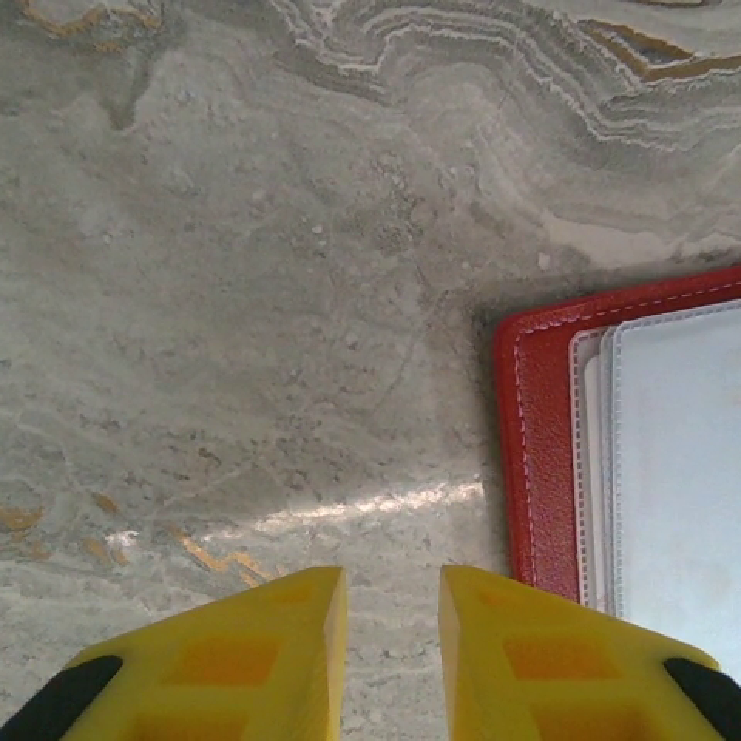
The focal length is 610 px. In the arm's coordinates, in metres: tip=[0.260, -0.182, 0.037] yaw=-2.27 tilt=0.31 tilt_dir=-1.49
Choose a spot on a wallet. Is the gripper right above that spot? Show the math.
Wallet: pixel (687, 416)
Spot straight below the gripper: (364, 525)
Gap right in the picture ≈ 0.063 m
Gap up in the picture ≈ 0.020 m
Picture right, in the arm's axes = (cos(yaw), sin(yaw)) = (cos(-2.27), sin(-2.27)) = (-0.644, -0.765)
Picture up, in the arm's axes = (-sin(yaw), cos(yaw)) = (0.765, -0.644)
Move = gap right × picture right + gap up × picture up = 0.063 × (-0.644, -0.765) + 0.020 × (0.765, -0.644) = (-0.025, -0.061) m
Target = tip + move = (0.260, -0.182) + (-0.025, -0.061) = (0.235, -0.243) m
Length of the move = √((-0.025)² + (-0.061)²) = 0.066 m
Lined up (within 0.02 m)? 0.066 ≥ 0.02, so no
